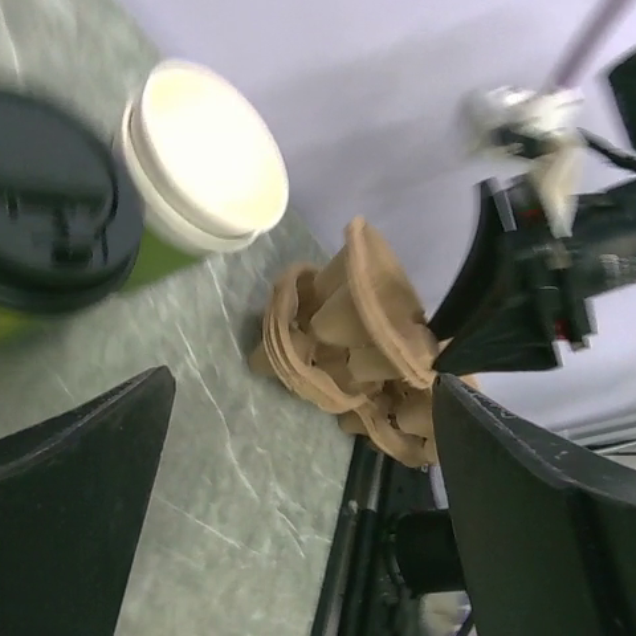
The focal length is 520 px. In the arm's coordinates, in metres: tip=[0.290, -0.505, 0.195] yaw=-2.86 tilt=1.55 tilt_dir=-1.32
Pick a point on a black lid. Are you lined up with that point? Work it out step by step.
Black lid: pixel (23, 215)
Where the gripper would land, going straight down: (20, 504)
Gap right in the picture ≈ -0.073 m
Gap up in the picture ≈ 0.050 m
Picture right, in the arm's axes = (cos(yaw), sin(yaw)) = (cos(-2.86), sin(-2.86)) = (-0.961, -0.278)
Picture up, in the arm's axes = (-sin(yaw), cos(yaw)) = (0.278, -0.961)
Move = gap right × picture right + gap up × picture up = -0.073 × (-0.961, -0.278) + 0.050 × (0.278, -0.961) = (0.084, -0.028) m
Goal = tip + move = (0.290, -0.505) + (0.084, -0.028) = (0.374, -0.533) m
Length of the move = √(0.084² + (-0.028)²) = 0.089 m
Lined up (within 0.02 m)? 0.089 ≥ 0.02, so no
